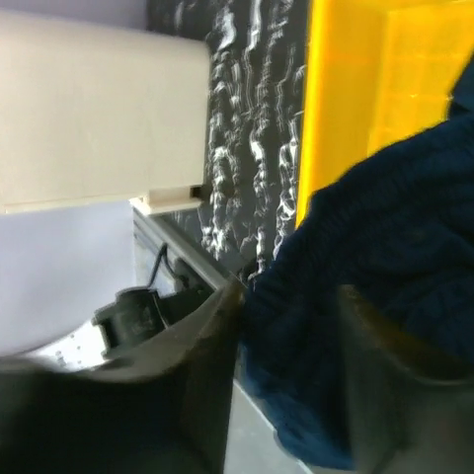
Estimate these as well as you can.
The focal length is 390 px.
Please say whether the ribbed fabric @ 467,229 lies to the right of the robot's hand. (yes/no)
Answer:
Yes.
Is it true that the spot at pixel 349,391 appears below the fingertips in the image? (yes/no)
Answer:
Yes.
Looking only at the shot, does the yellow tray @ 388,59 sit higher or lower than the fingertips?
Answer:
The yellow tray @ 388,59 is higher in the shot.
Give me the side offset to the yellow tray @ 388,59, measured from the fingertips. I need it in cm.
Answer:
The lateral offset of the yellow tray @ 388,59 from the gripper fingertips is 7.3 centimetres right.
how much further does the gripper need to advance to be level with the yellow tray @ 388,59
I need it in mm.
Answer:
The along-axis distance from the fingertips to the yellow tray @ 388,59 works out to 200 millimetres.
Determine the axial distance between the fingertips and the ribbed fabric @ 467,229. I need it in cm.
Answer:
In the pointing direction, the distance still to close between the jaws and the ribbed fabric @ 467,229 is 4.0 centimetres.
